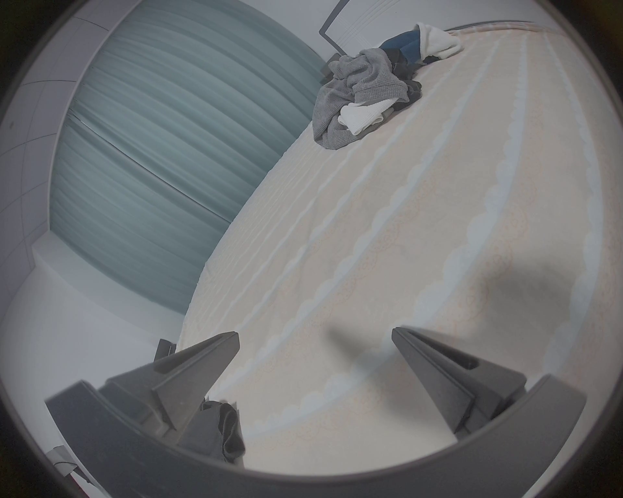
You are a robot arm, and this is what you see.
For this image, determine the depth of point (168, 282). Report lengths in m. Around 1.633 m.
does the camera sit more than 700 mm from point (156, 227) Yes
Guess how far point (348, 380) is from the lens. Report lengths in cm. It's about 9.5 cm away.
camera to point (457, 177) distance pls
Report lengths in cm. It's 10.2 cm away.
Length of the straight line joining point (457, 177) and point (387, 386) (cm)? I get 15.7 cm.
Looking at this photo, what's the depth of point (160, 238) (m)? Around 1.376 m.
